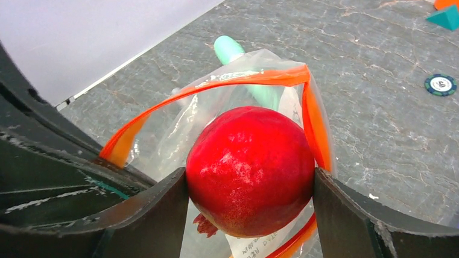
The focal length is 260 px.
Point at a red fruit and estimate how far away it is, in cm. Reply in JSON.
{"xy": [251, 160], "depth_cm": 12.2}
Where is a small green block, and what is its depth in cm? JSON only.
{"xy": [446, 18], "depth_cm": 41.5}
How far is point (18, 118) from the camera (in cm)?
10.5
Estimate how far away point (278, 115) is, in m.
0.142
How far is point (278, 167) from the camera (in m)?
0.123
